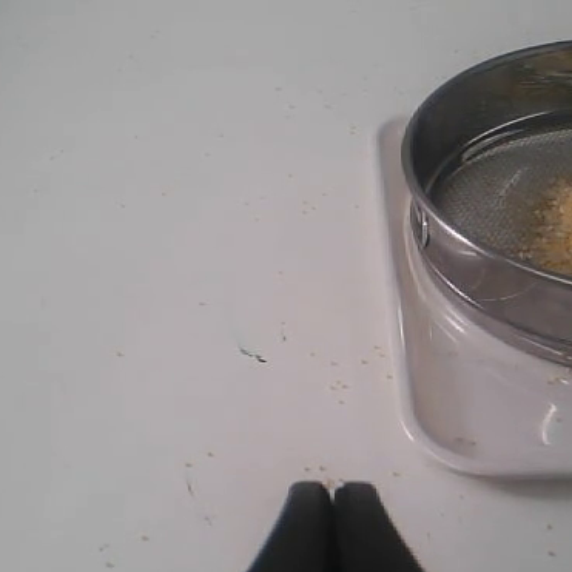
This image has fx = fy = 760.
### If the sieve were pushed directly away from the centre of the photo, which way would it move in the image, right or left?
right

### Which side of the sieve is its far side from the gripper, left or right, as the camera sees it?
right

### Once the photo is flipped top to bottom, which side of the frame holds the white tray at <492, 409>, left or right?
right

